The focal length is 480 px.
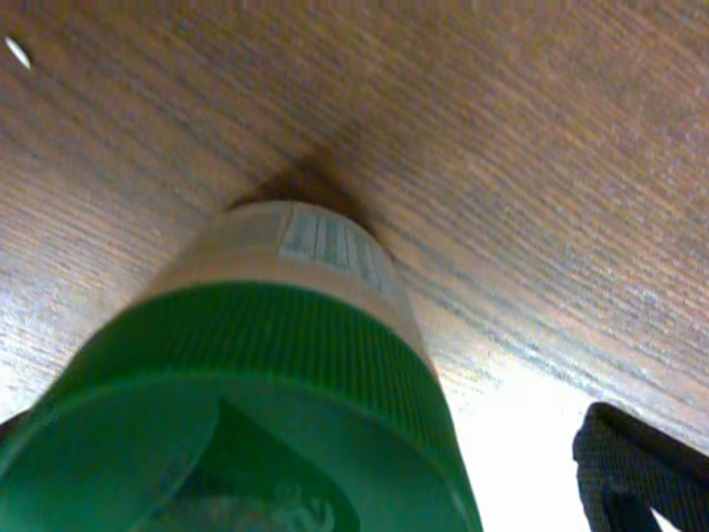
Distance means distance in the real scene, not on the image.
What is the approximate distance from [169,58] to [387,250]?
75 millimetres

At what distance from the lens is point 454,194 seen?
131 mm

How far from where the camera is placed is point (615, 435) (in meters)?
0.083

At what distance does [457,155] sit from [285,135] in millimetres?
45

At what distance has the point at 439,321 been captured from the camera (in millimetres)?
143

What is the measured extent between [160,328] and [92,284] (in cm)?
8.9

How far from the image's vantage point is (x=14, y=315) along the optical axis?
13.9 centimetres

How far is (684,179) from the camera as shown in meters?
0.132

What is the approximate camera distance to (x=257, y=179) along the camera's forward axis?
0.128 meters

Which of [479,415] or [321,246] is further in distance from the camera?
[479,415]

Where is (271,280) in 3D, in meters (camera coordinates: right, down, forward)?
(-0.013, 0.002, 0.077)

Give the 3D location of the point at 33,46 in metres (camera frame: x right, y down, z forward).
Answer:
(-0.080, -0.054, 0.116)

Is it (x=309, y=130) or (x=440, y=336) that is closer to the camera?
(x=309, y=130)

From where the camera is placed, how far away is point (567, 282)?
140 mm

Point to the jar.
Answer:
[268,399]

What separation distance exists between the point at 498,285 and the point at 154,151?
102mm

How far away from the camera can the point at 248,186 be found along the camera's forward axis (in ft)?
0.421
